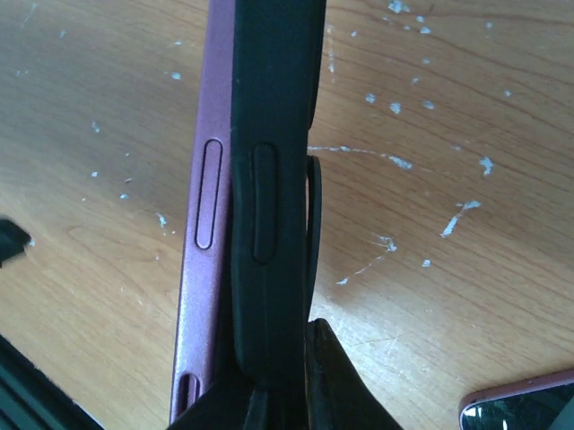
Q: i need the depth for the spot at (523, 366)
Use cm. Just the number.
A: 14.6
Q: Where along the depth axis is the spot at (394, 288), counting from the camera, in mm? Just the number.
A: 165
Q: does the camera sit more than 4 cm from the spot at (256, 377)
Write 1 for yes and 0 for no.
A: 1
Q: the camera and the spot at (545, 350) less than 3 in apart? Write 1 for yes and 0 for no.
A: 0
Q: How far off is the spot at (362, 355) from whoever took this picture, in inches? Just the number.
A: 6.8
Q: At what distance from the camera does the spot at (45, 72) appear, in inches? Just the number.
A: 9.7
